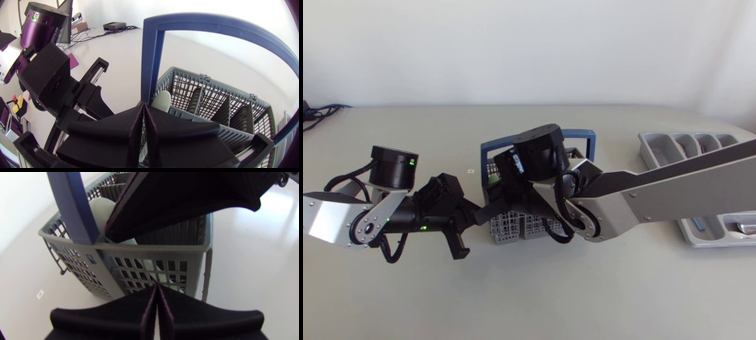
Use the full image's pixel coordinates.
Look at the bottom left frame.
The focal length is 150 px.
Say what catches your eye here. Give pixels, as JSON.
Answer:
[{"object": "basket", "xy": [149, 269]}]

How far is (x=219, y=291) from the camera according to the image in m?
0.174

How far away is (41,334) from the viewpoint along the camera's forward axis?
164 millimetres

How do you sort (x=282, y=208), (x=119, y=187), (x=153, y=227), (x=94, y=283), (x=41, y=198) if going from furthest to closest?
(x=41, y=198) > (x=282, y=208) > (x=119, y=187) > (x=94, y=283) > (x=153, y=227)

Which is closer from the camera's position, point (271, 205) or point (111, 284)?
point (111, 284)

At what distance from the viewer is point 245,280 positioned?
0.571 ft

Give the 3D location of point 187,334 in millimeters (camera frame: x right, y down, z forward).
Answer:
(11, 24, 40)

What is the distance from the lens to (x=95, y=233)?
87mm

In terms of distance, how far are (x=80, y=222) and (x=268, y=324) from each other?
0.215m

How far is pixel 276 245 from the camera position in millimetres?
197

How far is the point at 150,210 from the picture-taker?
0.066m

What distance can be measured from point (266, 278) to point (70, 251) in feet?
0.795

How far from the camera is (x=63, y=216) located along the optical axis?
0.263ft

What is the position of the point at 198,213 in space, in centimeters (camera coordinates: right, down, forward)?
(2.3, -2.0, 6.6)

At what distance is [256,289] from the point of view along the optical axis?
0.162 m

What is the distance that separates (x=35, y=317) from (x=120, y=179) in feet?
0.884

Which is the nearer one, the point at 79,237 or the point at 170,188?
the point at 170,188

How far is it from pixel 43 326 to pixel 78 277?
12.3 cm
